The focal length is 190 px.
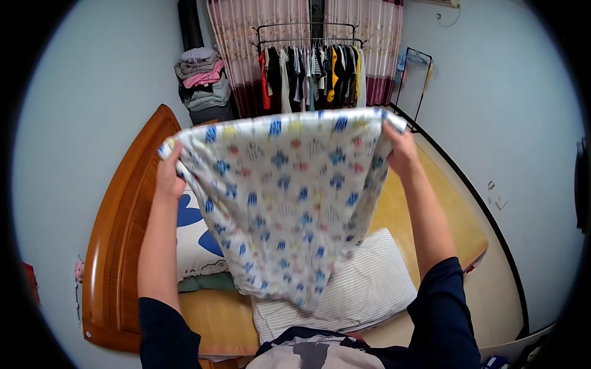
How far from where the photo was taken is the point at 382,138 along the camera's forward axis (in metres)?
0.380

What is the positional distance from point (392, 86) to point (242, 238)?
335.6 centimetres

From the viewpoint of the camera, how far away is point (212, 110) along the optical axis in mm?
1877

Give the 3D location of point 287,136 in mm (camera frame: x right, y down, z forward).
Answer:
(-27, -102, 385)

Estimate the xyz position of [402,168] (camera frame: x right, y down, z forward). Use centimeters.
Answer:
(20.4, -3.4, 34.1)

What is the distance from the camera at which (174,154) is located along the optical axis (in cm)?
31.5

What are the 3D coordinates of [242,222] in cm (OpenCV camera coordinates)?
(-16.4, 10.3, 50.6)

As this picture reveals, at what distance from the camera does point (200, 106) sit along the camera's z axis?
177.6 cm

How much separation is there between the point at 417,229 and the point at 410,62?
295.0cm

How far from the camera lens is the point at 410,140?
1.101 ft

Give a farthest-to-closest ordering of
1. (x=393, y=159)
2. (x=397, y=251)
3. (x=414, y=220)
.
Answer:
(x=397, y=251) > (x=393, y=159) > (x=414, y=220)

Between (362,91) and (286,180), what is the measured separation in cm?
201.3

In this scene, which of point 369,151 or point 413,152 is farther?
point 369,151

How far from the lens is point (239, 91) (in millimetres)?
2303

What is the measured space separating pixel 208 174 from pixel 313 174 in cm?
24.6

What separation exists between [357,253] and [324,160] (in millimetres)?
566

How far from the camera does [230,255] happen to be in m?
0.530

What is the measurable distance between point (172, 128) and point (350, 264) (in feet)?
5.245

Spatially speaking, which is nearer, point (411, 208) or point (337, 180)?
point (411, 208)

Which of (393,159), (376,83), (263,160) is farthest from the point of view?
(376,83)

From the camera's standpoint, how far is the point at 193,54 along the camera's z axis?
1354 mm

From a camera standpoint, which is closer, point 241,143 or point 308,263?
point 241,143

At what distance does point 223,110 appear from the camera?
1947 mm
